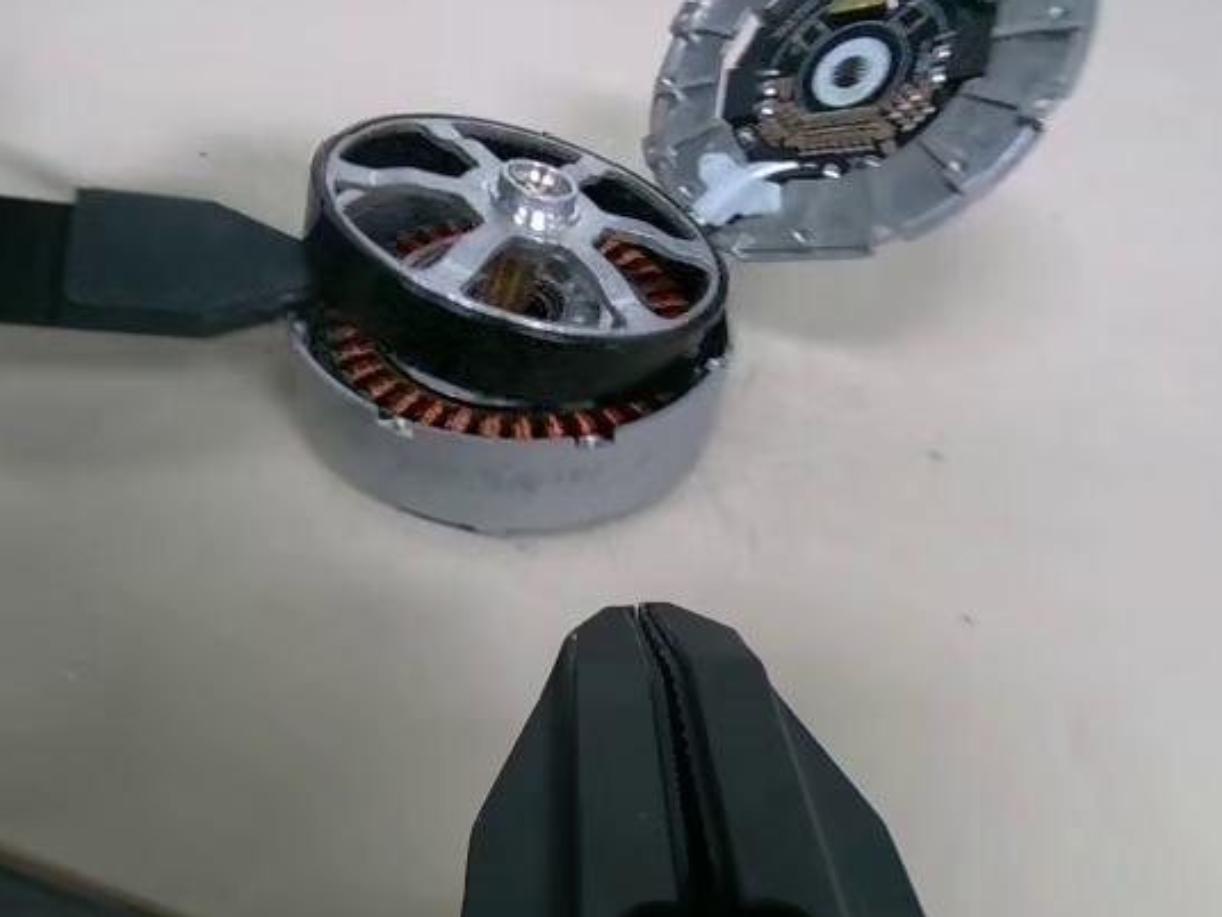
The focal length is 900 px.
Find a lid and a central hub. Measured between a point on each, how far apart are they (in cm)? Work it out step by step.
Lid: pixel (828, 124), depth: about 18.5 cm
Central hub: pixel (534, 192), depth: about 18.1 cm
Difference in the image plane: about 6.3 cm
Depth difference = 18.5 - 18.1 = 0.4 cm
Total distance = sqrt(difference in the image plane^2 + depth difference^2) = sqrt(6.3^2 + 0.4^2) = 6.3 cm
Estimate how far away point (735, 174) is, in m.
0.191
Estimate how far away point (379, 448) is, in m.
0.173
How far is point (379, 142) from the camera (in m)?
0.190
